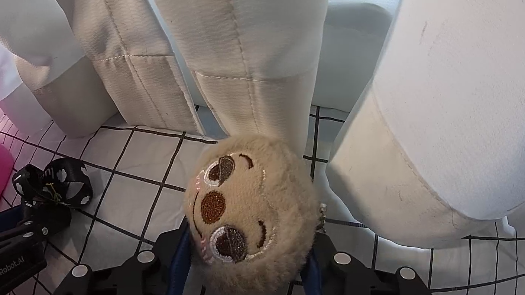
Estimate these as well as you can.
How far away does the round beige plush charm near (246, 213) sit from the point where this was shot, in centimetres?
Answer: About 8.8 cm.
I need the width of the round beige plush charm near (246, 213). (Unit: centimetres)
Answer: About 5.7 cm.
